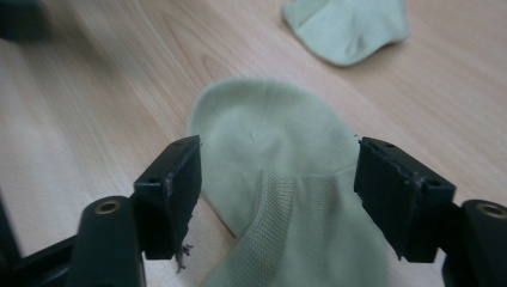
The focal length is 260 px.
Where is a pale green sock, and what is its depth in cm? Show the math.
Pixel: (342, 28)
Opposite edges: (294, 32), (408, 32)
Apparent size = 408 - 294 = 114 px
Actual size ≈ 6.8 cm
Depth = focal length × actual size / apparent size = 260 × 6.8 / 114 = 15.5 cm
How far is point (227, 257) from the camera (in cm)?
9.5
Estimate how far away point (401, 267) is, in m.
0.101
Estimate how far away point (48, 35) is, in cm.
16.9
